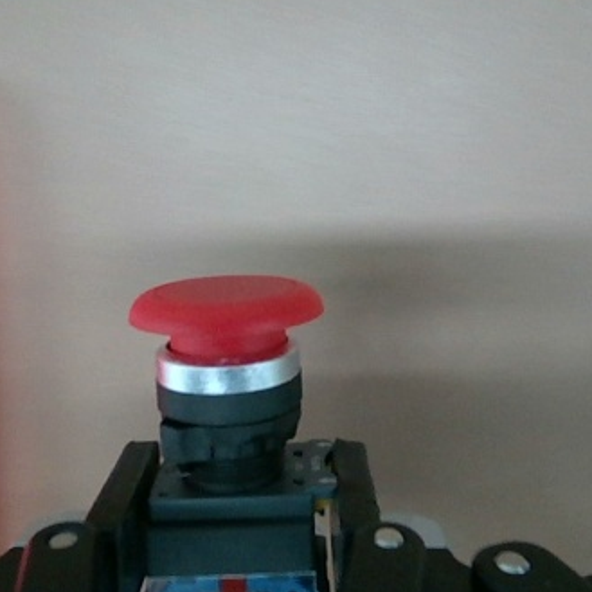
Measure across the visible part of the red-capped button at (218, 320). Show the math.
True size ≈ 3.8 cm
Opposite edges: (130, 320), (312, 320)
Size in pixels = 312 − 130 = 182 px
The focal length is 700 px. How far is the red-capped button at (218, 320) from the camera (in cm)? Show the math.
Depth = focal length × true size ÷ size in pixels = 700 × 3.8 ÷ 182 = 14.6 cm
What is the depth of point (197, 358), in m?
0.133
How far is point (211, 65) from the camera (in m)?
0.270
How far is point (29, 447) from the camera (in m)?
0.286
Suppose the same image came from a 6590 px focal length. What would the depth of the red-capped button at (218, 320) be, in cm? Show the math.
Depth = focal length × true size ÷ size in pixels = 6590 × 3.8 ÷ 182 = 137.6 cm
